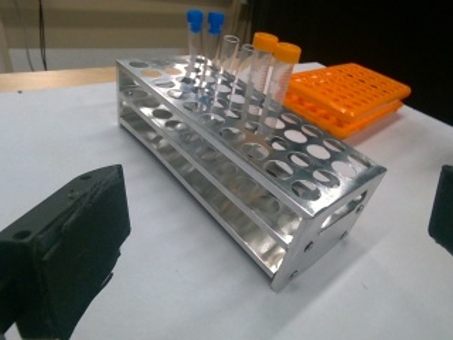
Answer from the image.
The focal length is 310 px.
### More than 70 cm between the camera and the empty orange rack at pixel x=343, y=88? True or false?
False

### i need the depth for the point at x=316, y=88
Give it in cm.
~42.2 cm

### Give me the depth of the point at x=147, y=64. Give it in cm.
~30.6 cm

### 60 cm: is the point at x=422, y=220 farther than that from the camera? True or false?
False

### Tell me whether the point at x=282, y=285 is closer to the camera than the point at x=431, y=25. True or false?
True

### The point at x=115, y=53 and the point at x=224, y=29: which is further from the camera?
The point at x=224, y=29

